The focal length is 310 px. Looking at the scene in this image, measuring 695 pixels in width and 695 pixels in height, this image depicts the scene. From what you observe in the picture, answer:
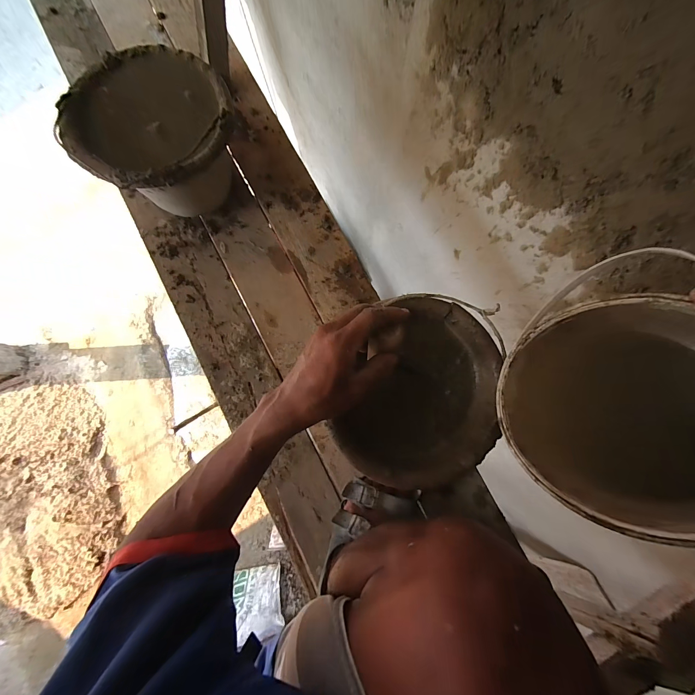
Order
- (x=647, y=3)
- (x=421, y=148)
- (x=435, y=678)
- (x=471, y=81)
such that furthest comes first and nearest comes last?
(x=421, y=148), (x=471, y=81), (x=647, y=3), (x=435, y=678)

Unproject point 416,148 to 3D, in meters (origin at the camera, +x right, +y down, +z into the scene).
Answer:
(0.182, -0.523, 0.808)

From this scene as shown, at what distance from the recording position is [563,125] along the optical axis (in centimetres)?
45.1

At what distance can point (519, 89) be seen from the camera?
1.577 ft

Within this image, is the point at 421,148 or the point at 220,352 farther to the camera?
the point at 421,148

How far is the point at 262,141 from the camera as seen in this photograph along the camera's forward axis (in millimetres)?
628

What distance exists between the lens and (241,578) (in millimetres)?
2261

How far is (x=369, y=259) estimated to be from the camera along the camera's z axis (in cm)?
174.0

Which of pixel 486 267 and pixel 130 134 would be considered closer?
pixel 130 134

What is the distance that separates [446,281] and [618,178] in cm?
62.5

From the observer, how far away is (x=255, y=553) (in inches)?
94.02

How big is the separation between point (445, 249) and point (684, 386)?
720 millimetres

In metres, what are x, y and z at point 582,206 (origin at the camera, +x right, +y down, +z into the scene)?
(0.376, -0.225, 0.492)

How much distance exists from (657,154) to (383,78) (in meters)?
0.65

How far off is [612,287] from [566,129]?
262 mm

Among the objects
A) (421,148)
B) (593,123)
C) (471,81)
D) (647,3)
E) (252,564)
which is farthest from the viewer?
(252,564)

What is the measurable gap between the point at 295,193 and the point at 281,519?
613 mm

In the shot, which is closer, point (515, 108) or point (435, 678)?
point (435, 678)

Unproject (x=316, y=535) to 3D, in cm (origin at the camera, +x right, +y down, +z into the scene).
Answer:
(-5.4, 32.1, 52.6)

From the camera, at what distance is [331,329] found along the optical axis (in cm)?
27.9

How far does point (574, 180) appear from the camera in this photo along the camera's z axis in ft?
1.57

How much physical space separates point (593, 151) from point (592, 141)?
1.4 cm

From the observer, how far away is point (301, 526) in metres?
0.53
